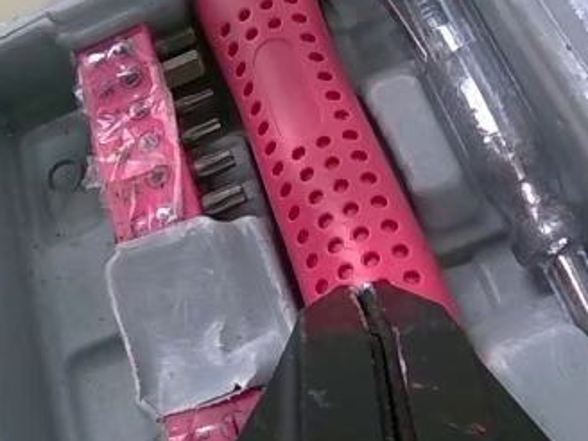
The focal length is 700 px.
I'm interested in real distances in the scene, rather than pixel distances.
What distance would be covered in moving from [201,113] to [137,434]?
0.061 metres

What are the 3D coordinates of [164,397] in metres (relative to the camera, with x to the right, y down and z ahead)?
(-0.020, 0.028, 0.109)

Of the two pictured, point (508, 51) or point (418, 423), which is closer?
point (418, 423)

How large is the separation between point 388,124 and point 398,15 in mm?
24

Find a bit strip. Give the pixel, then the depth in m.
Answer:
[142, 124], 0.131 m

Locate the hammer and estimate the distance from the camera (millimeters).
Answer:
[302,124], 122 millimeters

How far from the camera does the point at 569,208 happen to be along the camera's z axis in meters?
0.112

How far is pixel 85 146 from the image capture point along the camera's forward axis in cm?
14.6

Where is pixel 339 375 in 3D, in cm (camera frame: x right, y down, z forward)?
(0.5, 1.6, 7.1)

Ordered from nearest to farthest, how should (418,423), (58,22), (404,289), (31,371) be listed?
(418,423), (404,289), (31,371), (58,22)

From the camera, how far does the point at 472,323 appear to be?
112 millimetres

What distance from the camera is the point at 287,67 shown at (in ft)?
0.417

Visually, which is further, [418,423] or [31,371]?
[31,371]

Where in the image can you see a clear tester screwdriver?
[479,110]

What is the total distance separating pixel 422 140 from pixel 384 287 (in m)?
0.036

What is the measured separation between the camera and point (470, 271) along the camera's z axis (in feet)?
0.377

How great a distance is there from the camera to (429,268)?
0.360 ft

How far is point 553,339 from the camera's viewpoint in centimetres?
10.1

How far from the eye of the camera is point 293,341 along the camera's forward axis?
83 mm

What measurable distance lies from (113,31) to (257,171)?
0.145ft
